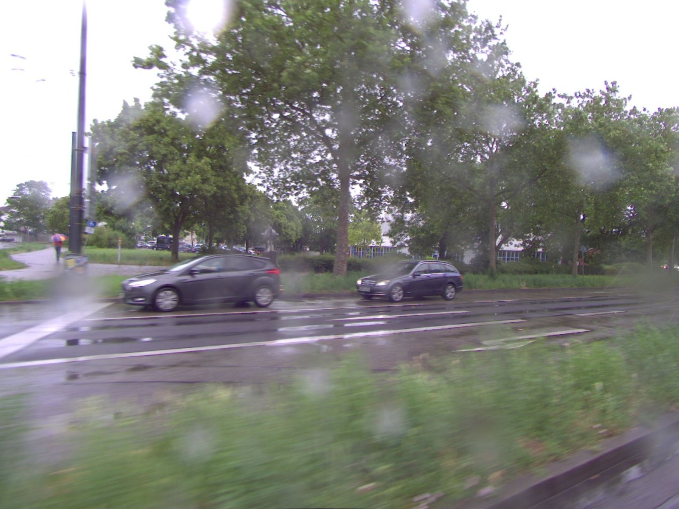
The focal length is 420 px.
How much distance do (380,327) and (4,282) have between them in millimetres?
10366

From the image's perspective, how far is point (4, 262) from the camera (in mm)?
20902

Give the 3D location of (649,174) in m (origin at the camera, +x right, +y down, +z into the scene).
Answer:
(21.07, -5.24, 29.09)

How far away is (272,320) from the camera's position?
8844mm

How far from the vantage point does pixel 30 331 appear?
6807 mm

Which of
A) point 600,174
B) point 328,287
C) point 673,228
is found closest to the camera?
point 328,287

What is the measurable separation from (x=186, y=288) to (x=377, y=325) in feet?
16.4

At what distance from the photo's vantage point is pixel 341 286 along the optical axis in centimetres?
1688

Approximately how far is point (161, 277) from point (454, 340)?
23.0 ft

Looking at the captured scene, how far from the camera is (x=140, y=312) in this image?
9482 millimetres

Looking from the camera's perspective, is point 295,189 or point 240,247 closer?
point 295,189

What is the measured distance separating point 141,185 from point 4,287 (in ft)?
70.2

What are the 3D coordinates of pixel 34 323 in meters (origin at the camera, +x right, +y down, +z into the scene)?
(-5.59, 1.22, 7.49)

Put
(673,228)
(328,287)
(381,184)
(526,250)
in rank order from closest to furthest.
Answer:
(328,287)
(381,184)
(673,228)
(526,250)

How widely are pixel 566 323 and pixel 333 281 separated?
8.96m

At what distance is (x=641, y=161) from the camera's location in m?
30.3

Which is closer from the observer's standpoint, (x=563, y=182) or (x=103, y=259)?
(x=563, y=182)

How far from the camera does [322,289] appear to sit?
633 inches

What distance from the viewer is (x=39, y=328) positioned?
23.1 feet

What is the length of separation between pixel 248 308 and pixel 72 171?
795 cm

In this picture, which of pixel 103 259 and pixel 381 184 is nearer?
pixel 381 184

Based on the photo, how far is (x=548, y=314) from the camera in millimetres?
11763

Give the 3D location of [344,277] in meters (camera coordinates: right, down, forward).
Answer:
(0.22, 0.94, 17.71)
